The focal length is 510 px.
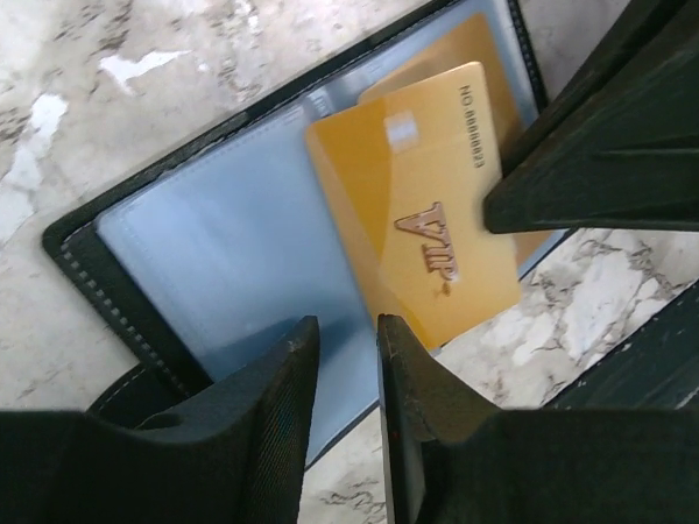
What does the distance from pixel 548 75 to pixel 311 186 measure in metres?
0.108

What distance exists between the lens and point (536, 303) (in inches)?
8.18

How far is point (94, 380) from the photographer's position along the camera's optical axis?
0.429 ft

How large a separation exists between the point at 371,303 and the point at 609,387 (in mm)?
159

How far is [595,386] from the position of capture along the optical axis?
0.240 m

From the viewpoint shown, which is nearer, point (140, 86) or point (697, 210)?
point (140, 86)

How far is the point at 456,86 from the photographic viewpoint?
5.76 inches

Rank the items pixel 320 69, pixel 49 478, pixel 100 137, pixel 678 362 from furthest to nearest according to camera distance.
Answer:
pixel 678 362, pixel 320 69, pixel 100 137, pixel 49 478

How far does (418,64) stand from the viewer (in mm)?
150

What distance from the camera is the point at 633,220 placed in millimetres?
147

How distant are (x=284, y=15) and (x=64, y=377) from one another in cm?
10.9

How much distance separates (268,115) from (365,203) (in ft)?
0.119

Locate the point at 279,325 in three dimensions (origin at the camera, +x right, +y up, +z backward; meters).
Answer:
(-0.020, -0.018, -0.146)

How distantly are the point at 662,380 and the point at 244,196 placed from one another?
0.255 metres

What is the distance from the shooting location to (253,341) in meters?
0.144

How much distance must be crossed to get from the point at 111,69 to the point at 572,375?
216 millimetres

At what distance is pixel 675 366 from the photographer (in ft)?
0.894

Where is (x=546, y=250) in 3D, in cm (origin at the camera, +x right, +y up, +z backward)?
(7.8, 0.4, -19.6)

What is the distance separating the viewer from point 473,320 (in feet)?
0.567

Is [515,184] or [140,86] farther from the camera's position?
[515,184]

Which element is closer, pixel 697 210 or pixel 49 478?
pixel 49 478

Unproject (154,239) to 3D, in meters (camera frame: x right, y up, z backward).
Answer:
(-0.048, 0.006, -0.127)

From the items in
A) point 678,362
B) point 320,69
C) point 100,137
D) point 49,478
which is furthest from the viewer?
point 678,362
